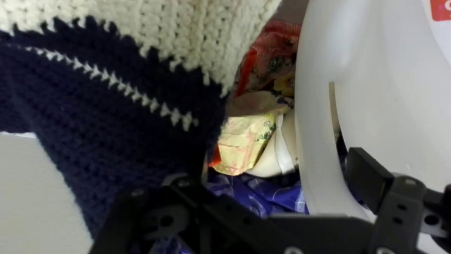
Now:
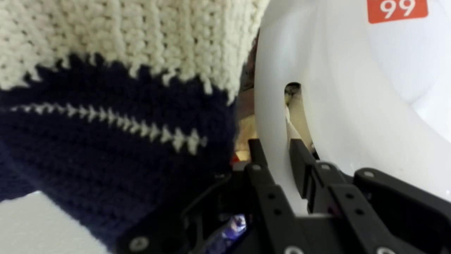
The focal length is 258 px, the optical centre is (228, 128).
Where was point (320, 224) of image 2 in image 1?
on the gripper
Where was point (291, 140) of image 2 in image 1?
moved
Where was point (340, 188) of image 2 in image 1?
on the gripper
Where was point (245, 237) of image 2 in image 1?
on the gripper
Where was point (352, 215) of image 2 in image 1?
on the gripper
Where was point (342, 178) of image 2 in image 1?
on the gripper
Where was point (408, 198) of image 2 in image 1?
on the gripper
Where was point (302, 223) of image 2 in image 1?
on the gripper
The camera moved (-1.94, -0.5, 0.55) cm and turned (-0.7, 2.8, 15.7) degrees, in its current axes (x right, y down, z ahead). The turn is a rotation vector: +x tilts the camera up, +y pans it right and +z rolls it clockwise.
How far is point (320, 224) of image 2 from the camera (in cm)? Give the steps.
In image 1: it moves with the camera, so can't triangulate
Estimated depth ≈ 9.2 cm
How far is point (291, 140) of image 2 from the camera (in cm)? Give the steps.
In image 1: it moved, so can't triangulate
Estimated depth ≈ 16.5 cm
